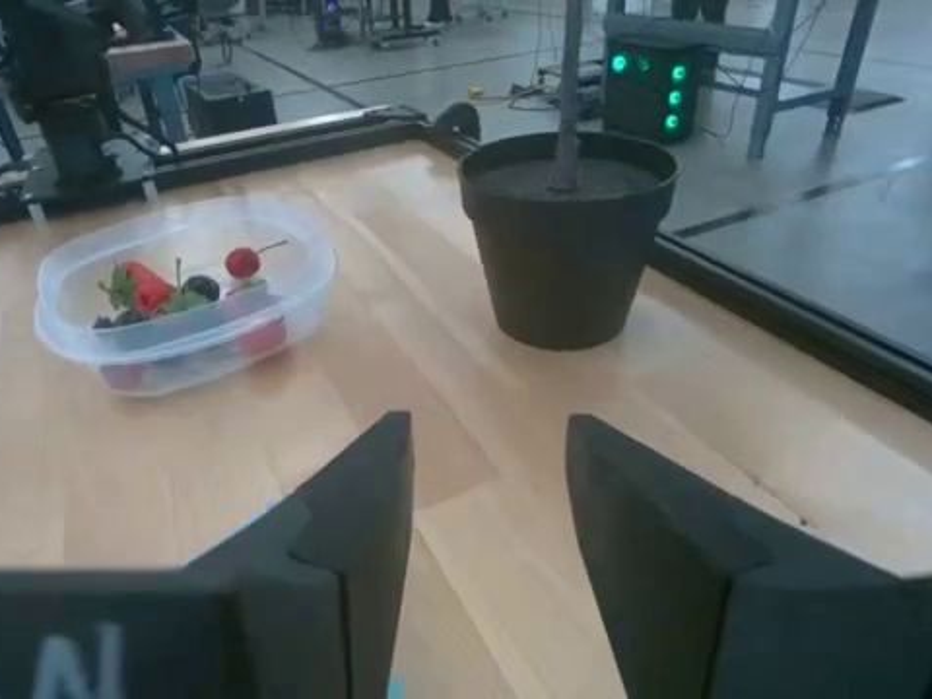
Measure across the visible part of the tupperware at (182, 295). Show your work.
Real size ≈ 16.7 cm
Edge pixels: (43, 342), (329, 247)
Size in pixels = sqrt((329 - 43)^2 + (342 - 247)^2) = 301 px
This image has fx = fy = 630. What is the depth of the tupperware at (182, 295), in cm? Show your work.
Distance = focal length * real size / size in pixels = 630 * 16.7 / 301 = 35.0 cm
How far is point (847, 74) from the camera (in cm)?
310.5
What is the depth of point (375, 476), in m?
0.078
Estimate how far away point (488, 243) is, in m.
0.351
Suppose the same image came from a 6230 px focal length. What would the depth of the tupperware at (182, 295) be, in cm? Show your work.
Distance = focal length * real size / size in pixels = 6230 * 16.7 / 301 = 345.7 cm
